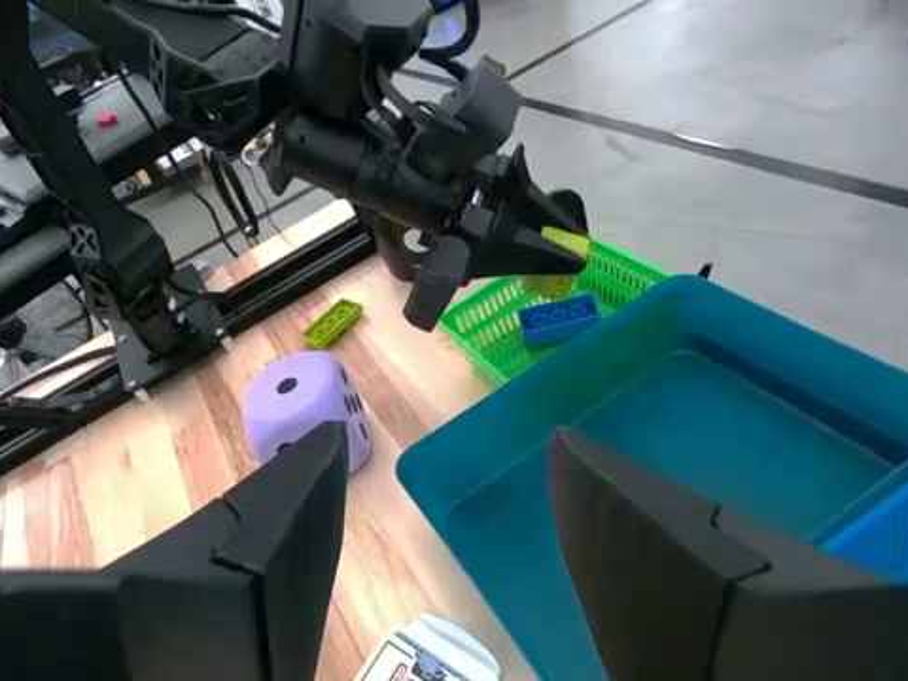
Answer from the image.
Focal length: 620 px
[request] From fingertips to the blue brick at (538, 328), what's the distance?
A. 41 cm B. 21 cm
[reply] A. 41 cm
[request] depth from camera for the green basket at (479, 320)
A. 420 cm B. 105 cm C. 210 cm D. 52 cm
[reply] D. 52 cm
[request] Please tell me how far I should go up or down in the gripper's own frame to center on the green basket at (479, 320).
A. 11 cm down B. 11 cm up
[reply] A. 11 cm down
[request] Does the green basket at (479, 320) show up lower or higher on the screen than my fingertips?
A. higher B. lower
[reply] A. higher
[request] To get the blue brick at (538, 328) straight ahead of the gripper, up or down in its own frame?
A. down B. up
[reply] A. down
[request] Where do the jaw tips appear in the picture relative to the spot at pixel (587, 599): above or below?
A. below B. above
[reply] B. above
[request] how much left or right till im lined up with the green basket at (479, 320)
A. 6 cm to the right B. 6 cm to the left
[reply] A. 6 cm to the right
